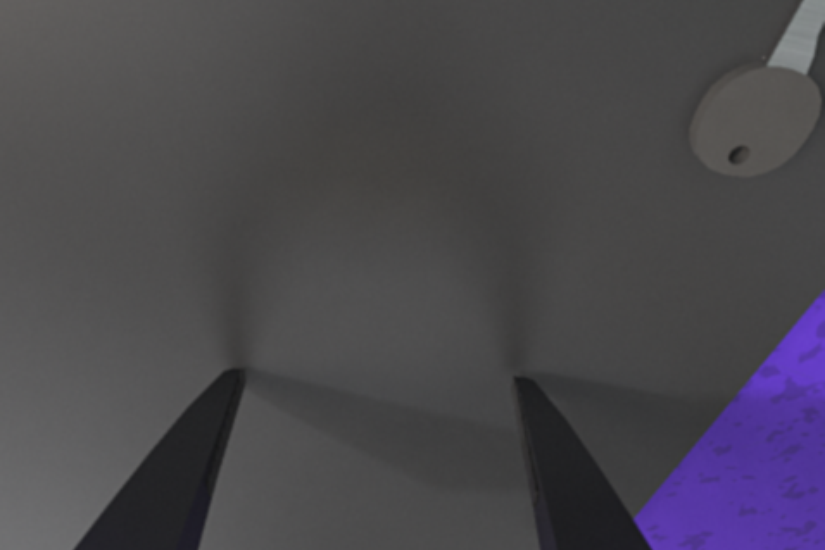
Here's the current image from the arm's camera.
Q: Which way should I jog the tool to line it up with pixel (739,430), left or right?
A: right
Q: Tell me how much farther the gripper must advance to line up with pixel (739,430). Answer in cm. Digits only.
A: 0.8
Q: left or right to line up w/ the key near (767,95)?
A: right
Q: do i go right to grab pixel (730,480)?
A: Yep
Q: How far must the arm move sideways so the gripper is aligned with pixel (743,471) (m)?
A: right: 0.107
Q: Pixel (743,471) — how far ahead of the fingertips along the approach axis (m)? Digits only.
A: 0.008
